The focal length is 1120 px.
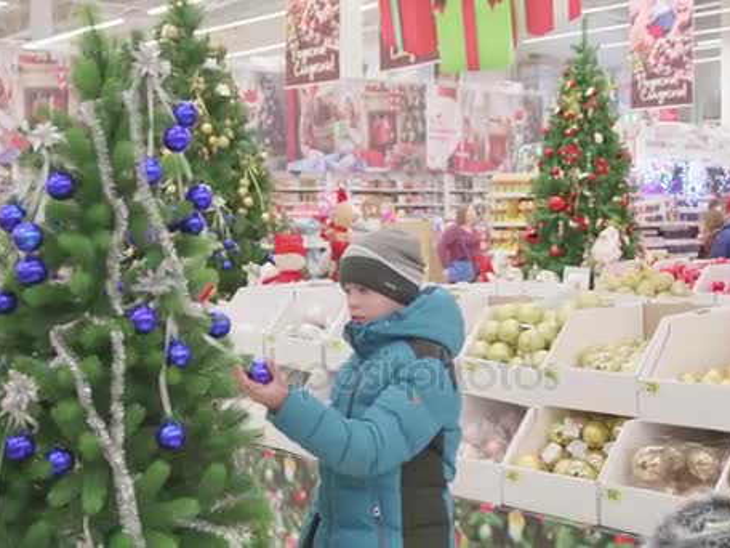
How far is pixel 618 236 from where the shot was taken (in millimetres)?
7864

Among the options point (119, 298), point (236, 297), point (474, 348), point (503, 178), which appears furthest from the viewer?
point (503, 178)

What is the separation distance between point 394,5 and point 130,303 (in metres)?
5.65

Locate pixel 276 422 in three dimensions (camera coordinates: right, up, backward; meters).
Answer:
(-0.17, -0.29, -2.17)

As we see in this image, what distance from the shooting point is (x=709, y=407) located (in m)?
3.39

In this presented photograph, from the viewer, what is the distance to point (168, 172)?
2051 mm

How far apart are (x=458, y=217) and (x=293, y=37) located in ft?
7.89

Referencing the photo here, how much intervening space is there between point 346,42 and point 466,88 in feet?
16.4

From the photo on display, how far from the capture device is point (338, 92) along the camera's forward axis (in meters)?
16.6

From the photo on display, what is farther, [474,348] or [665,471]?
[474,348]

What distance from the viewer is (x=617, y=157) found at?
8253 mm

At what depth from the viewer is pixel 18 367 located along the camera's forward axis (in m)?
1.91

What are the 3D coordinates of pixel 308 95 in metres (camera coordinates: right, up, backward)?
(-0.83, 2.62, -16.41)

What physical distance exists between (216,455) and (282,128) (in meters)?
14.5

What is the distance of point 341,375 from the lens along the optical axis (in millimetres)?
2492

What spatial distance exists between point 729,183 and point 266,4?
8.61 m

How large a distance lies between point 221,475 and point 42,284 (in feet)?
1.49

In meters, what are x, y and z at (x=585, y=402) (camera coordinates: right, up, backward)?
(0.74, -0.43, -3.72)

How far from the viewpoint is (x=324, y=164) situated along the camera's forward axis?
16531mm

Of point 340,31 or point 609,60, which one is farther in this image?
point 609,60

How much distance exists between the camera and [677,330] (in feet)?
12.3

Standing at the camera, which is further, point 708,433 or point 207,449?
point 708,433

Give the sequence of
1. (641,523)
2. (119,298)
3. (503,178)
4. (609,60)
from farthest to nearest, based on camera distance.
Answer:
(609,60)
(503,178)
(641,523)
(119,298)
